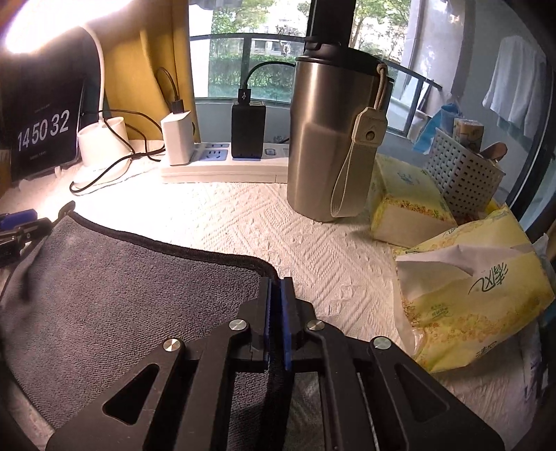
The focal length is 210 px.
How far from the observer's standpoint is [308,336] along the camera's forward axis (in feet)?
0.246

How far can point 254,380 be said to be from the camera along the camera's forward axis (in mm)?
101

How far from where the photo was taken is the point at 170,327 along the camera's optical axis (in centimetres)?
11.7

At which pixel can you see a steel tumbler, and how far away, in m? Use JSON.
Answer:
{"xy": [334, 139], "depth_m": 0.155}

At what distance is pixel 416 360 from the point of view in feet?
0.315

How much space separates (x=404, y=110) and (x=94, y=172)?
7.525 ft

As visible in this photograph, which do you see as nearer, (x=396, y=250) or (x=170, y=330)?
(x=170, y=330)

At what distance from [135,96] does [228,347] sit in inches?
13.45

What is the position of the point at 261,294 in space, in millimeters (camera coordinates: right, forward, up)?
(-6, 101, -33)

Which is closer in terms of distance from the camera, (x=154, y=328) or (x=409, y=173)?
(x=154, y=328)

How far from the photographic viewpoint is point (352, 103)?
0.131m

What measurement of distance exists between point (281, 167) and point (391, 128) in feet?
6.549

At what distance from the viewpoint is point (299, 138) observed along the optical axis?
179 mm

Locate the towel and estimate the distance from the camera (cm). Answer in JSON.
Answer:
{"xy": [122, 295], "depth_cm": 12.7}

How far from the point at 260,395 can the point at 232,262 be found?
100mm

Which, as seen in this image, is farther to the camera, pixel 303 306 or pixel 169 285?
pixel 169 285

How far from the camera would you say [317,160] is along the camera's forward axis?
0.176 meters

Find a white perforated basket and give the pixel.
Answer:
(462, 170)

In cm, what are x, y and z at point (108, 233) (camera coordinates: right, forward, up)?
(-16.7, 16.8, -0.6)

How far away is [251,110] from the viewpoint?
0.210 metres
